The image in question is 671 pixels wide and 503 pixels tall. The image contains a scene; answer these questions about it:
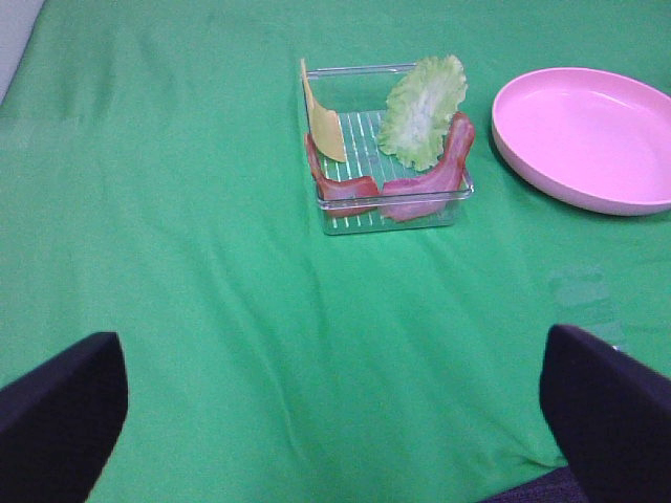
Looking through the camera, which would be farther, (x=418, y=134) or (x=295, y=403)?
(x=418, y=134)

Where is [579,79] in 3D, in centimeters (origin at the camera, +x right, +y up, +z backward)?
(27.5, 16.7, -58.5)

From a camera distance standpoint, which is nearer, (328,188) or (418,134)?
(328,188)

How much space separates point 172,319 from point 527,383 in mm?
272

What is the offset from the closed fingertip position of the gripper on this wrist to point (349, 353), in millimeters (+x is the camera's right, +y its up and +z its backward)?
(12, -63, -269)

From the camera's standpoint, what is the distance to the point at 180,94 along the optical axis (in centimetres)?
58.9

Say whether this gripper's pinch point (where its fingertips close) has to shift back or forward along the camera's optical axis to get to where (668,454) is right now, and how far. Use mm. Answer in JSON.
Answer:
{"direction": "back", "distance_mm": 40}

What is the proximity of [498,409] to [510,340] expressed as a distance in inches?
2.26

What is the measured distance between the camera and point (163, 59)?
632mm

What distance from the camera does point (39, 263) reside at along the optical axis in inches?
17.22

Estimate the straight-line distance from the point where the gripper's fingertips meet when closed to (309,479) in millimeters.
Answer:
250

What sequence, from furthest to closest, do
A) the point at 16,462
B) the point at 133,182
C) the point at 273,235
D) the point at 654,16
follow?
the point at 654,16 > the point at 133,182 > the point at 273,235 > the point at 16,462

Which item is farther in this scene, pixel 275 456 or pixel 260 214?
pixel 260 214

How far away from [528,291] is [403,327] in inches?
4.42

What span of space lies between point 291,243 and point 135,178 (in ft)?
0.57

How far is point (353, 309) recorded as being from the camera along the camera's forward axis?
1.361 feet

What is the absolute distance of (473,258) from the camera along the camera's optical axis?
450 millimetres

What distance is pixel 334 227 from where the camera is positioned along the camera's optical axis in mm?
466

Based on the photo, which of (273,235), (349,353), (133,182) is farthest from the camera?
(133,182)

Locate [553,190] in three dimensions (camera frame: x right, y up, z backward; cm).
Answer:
(20.1, 3.5, -47.7)

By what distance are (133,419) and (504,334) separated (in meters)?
0.28

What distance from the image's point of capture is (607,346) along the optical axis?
10.6 cm

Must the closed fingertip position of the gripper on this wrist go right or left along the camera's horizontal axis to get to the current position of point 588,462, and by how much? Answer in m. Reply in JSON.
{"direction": "right", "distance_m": 0.051}

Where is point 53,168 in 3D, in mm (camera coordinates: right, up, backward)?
(-273, 58, -509)

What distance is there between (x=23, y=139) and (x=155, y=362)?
0.30 meters

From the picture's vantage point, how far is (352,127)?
1.835 feet

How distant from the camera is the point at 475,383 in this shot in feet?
1.24
